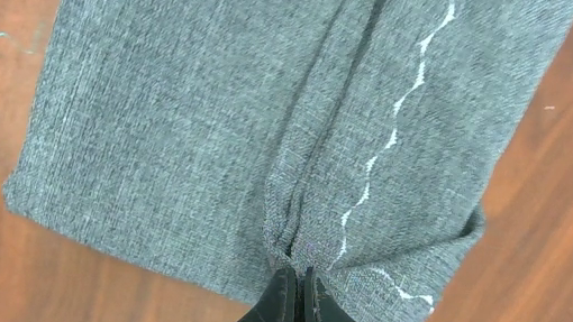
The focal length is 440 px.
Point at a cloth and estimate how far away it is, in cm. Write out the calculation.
Position in the image: (252, 112)
Edge pixels: (59, 10), (502, 150)
Size in the image = √((502 − 59)² + (150 − 10)²) = 465 px
Actual size ≈ 16.5 cm
Depth = focal length × actual size ÷ size in the image = 440 × 16.5 ÷ 465 = 15.6 cm
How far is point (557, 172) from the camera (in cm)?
20.7
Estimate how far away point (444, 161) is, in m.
0.166
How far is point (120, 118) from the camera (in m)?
0.159
